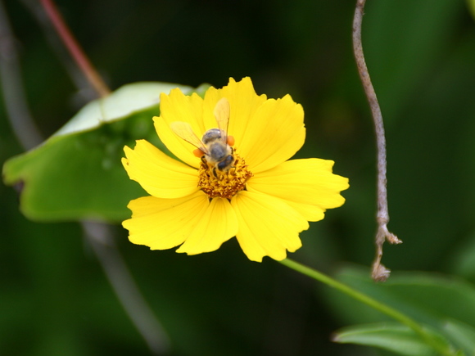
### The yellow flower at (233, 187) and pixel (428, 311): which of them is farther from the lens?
Given the yellow flower at (233, 187) and pixel (428, 311), the farther one from the lens is pixel (428, 311).

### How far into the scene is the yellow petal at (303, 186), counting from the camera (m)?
The camera sees the yellow petal at (303, 186) at a depth of 0.182m.

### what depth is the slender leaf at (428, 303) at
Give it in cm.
From the viewpoint of this photo, the slender leaf at (428, 303) is 22.9cm away.

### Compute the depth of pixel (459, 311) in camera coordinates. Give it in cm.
Pixel (459, 311) is at a depth of 22.7cm.

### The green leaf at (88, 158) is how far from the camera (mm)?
From the lens, the green leaf at (88, 158) is about 219mm away.

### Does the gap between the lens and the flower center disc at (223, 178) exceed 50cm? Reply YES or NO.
NO.

